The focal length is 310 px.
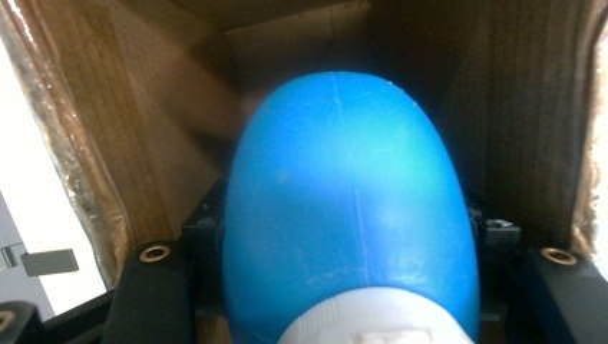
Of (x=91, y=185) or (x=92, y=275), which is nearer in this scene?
(x=91, y=185)

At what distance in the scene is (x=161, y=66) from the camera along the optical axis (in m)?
0.09

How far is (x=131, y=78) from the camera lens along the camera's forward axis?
78 millimetres

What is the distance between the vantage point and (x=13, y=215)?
10.07 inches

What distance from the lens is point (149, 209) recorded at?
72 millimetres

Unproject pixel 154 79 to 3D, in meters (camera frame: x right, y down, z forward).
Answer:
(-0.043, -0.027, 0.089)

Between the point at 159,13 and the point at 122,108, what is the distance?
42 millimetres

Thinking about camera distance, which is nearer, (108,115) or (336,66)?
(108,115)

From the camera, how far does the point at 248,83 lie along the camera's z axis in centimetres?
20.7

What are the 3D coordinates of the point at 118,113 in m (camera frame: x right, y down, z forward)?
(-0.043, -0.013, 0.071)

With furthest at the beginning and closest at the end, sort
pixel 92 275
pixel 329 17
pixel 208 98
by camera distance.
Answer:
pixel 92 275 → pixel 329 17 → pixel 208 98

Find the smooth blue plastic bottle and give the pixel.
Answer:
(344, 208)

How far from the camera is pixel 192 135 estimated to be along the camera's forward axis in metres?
0.11

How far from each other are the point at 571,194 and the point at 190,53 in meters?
0.12

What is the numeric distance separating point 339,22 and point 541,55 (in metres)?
0.15

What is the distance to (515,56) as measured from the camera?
7.3cm

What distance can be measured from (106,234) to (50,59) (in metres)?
0.03

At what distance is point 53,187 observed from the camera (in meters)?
0.25
